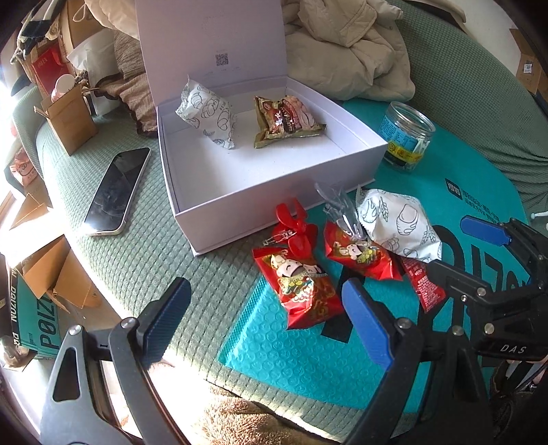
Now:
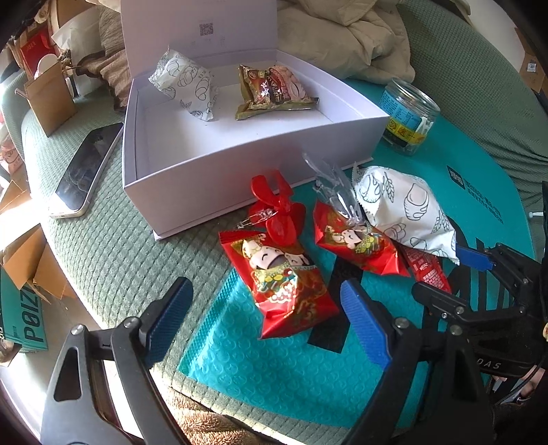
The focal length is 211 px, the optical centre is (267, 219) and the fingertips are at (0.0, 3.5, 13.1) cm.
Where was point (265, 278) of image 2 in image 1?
[289, 283]
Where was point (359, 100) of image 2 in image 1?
[362, 128]
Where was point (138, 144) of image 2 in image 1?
[172, 173]
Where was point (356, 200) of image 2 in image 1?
[358, 220]
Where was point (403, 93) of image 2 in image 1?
[400, 118]
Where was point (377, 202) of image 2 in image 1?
[374, 222]
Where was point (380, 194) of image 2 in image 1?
[376, 215]
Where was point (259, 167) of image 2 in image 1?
[280, 196]
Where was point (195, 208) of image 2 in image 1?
[228, 230]
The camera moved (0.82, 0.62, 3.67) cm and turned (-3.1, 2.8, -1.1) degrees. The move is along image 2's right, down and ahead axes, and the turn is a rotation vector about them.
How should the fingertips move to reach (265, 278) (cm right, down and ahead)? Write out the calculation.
In image 1: (289, 283)
Lens distortion: small
With the camera's turn undone = (289, 283) rotated by (3.1, -2.8, 1.1) degrees = (277, 271)
Shift in x = 277 - 265 = 12 px
Pixels from centre = 277 - 267 = 10 px
Depth = (focal length × move right - pixels from centre × move ahead) / shift = (211 × 0.82 - 10 × 3.67) / 12 = (173.02 - 36.7) / 12 = 136.32 / 12 = 11.4 cm
Right of the camera = (x - centre x) × depth / focal length = (265 - 267) × 11.4 / 211 = -0.1 cm
Down from the camera = (y - centre y) × depth / focal length = (278 - 219) × 11.4 / 211 = 3.2 cm
From the fingertips = (right, down, depth) - fingertips = (-0.1, 3.2, 11.4) - (0.0, 3.5, 13.1) = (-0.1, -0.3, -1.7) cm
Between the fingers? yes
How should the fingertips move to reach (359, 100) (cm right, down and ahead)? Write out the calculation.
In image 1: (362, 128)
Lens distortion: too large to triangulate
Depth ≈ 17.9 cm
Right of the camera ≈ 9.6 cm
Down from the camera ≈ -12.4 cm
From the fingertips = (right, down, depth) - fingertips = (9.6, -12.4, 17.9) - (0.0, 3.5, 13.1) = (9.6, -15.9, 4.8) cm
Between the fingers? no
